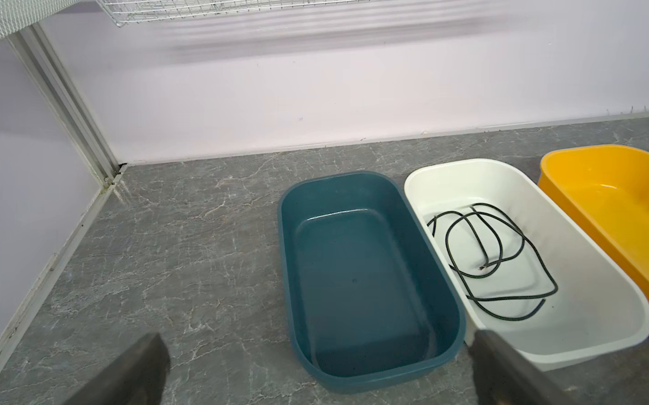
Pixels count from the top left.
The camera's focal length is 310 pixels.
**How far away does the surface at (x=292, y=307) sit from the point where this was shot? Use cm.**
31.0 centimeters

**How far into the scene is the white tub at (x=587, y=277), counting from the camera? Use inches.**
13.7 inches

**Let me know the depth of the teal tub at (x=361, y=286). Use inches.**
15.2 inches

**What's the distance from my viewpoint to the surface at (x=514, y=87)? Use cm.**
58.9 centimeters

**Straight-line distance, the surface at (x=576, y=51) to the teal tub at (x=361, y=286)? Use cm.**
56.5 centimeters

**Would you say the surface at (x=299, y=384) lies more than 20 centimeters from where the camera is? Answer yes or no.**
Yes

